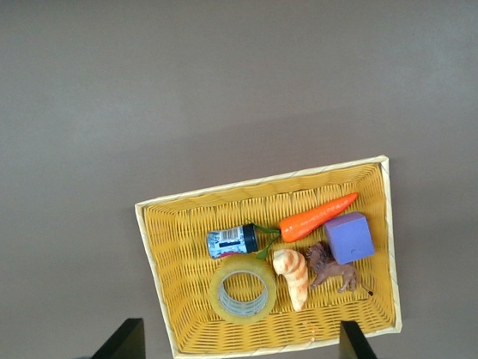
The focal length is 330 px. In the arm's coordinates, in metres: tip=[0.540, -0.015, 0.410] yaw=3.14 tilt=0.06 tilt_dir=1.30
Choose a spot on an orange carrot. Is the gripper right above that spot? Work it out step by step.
Orange carrot: pixel (296, 227)
Going straight down, the gripper lands at: (262, 200)
Gap right in the picture ≈ 0.055 m
Gap up in the picture ≈ -0.038 m
Picture right, in the arm's axes = (cos(yaw), sin(yaw)) = (cos(3.14), sin(3.14)) = (-1.000, 0.002)
Picture up, in the arm's axes = (-sin(yaw), cos(yaw)) = (-0.002, -1.000)
Move = gap right · picture right + gap up · picture up = 0.055 · (-1.000, 0.002) + (-0.038) · (-0.002, -1.000) = (-0.055, 0.038) m
New position = tip + move = (0.540, -0.015) + (-0.055, 0.038) = (0.485, 0.023) m
Distance to move = √((-0.055)² + 0.038²) = 0.067 m
Lined up (within 0.02 m)? 0.067 ≥ 0.02, so no
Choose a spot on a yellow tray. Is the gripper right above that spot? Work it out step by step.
Yellow tray: pixel (176, 222)
Going straight down, the gripper lands at: (262, 200)
Gap right in the picture ≈ -0.149 m
Gap up in the picture ≈ -0.037 m
Picture right, in the arm's axes = (cos(yaw), sin(yaw)) = (cos(3.14), sin(3.14)) = (-1.000, 0.002)
Picture up, in the arm's axes = (-sin(yaw), cos(yaw)) = (-0.002, -1.000)
Move = gap right · picture right + gap up · picture up = -0.149 · (-1.000, 0.002) + (-0.037) · (-0.002, -1.000) = (0.149, 0.037) m
New position = tip + move = (0.540, -0.015) + (0.149, 0.037) = (0.689, 0.022) m
Distance to move = √(0.149² + 0.037²) = 0.154 m
Lined up (within 0.02 m)? 0.154 ≥ 0.02, so no
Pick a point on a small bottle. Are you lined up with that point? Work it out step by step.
Small bottle: pixel (237, 240)
Going straight down, the gripper lands at: (262, 200)
Gap right in the picture ≈ -0.040 m
Gap up in the picture ≈ -0.056 m
Picture right, in the arm's axes = (cos(yaw), sin(yaw)) = (cos(3.14), sin(3.14)) = (-1.000, 0.002)
Picture up, in the arm's axes = (-sin(yaw), cos(yaw)) = (-0.002, -1.000)
Move = gap right · picture right + gap up · picture up = -0.040 · (-1.000, 0.002) + (-0.056) · (-0.002, -1.000) = (0.040, 0.056) m
New position = tip + move = (0.540, -0.015) + (0.040, 0.056) = (0.580, 0.041) m
Distance to move = √(0.040² + 0.056²) = 0.069 m
Lined up (within 0.02 m)? 0.069 ≥ 0.02, so no
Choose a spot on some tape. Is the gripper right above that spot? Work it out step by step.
Tape: pixel (235, 311)
Going straight down, the gripper lands at: (262, 200)
Gap right in the picture ≈ -0.048 m
Gap up in the picture ≈ -0.184 m
Picture right, in the arm's axes = (cos(yaw), sin(yaw)) = (cos(3.14), sin(3.14)) = (-1.000, 0.002)
Picture up, in the arm's axes = (-sin(yaw), cos(yaw)) = (-0.002, -1.000)
Move = gap right · picture right + gap up · picture up = -0.048 · (-1.000, 0.002) + (-0.184) · (-0.002, -1.000) = (0.048, 0.184) m
New position = tip + move = (0.540, -0.015) + (0.048, 0.184) = (0.588, 0.169) m
Distance to move = √(0.048² + 0.184²) = 0.190 m
Lined up (within 0.02 m)? 0.190 ≥ 0.02, so no
